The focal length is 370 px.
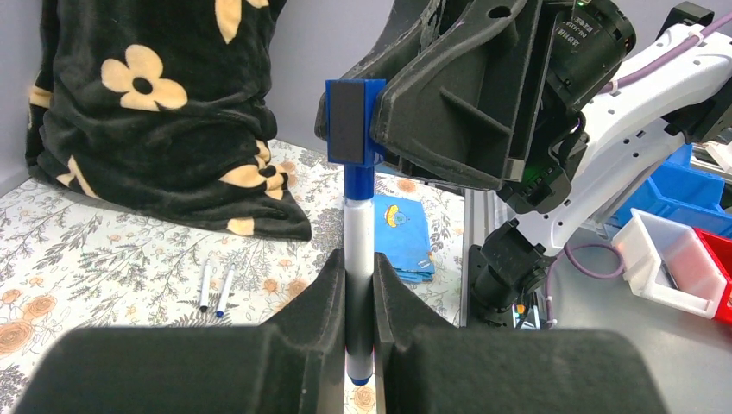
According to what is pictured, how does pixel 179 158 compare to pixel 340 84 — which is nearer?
pixel 340 84

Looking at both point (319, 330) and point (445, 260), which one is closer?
point (319, 330)

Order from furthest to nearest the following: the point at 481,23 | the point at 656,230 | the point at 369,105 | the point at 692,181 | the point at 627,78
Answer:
the point at 692,181
the point at 656,230
the point at 627,78
the point at 481,23
the point at 369,105

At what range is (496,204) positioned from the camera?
0.774 m

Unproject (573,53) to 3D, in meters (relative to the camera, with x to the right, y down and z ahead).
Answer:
(0.121, -0.093, 0.216)

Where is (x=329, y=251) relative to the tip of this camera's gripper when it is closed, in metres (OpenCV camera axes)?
(-0.060, 0.046, 0.447)

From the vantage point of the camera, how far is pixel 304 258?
57.7cm

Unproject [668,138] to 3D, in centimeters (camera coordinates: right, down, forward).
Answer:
(32.0, -7.7, 39.1)

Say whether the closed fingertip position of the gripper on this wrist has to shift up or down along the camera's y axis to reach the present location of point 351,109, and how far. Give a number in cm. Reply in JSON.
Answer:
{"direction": "up", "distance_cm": 4.6}

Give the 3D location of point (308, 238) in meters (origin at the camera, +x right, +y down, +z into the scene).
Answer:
(-0.095, 0.044, 0.599)

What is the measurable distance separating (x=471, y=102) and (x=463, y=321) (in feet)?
1.555

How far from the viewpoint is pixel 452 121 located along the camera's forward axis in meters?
0.130

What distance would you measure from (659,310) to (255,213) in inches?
28.47

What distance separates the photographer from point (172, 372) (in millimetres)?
31

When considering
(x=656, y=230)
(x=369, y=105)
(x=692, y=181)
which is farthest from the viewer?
(x=692, y=181)

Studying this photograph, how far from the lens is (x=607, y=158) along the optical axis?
42.1cm

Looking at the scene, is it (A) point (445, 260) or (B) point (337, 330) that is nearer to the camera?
(B) point (337, 330)

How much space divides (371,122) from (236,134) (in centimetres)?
54.3

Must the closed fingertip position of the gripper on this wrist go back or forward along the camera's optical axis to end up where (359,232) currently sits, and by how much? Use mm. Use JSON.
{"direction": "back", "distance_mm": 40}

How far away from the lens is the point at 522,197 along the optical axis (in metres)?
0.285

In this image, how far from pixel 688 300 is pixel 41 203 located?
40.98 inches

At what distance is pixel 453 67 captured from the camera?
122 mm

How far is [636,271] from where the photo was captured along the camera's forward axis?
2.150ft

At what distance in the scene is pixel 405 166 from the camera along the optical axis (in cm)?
15.2

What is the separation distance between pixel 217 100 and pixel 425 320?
563 mm

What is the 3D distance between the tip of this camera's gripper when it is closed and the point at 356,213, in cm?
4.5

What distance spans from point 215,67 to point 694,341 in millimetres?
889
